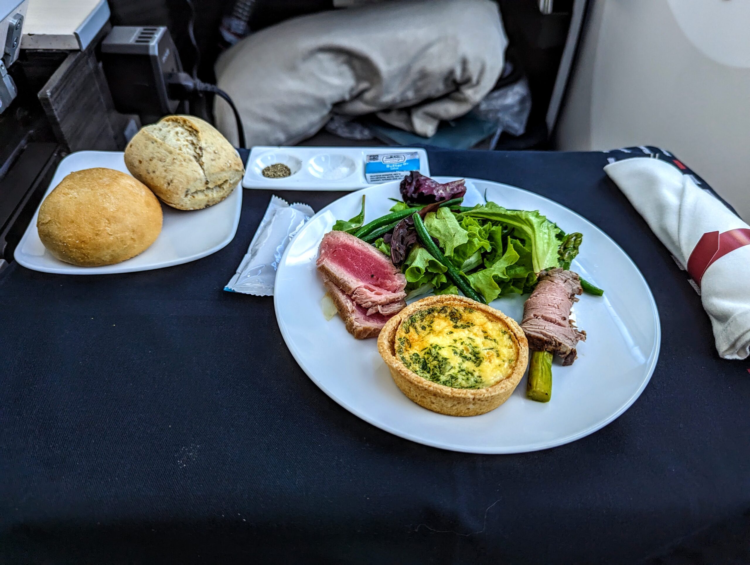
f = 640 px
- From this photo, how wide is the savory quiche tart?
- 0.078 meters
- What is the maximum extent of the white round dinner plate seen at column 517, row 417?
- 0.209 meters
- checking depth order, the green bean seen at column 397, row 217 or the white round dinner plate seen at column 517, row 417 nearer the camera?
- the white round dinner plate
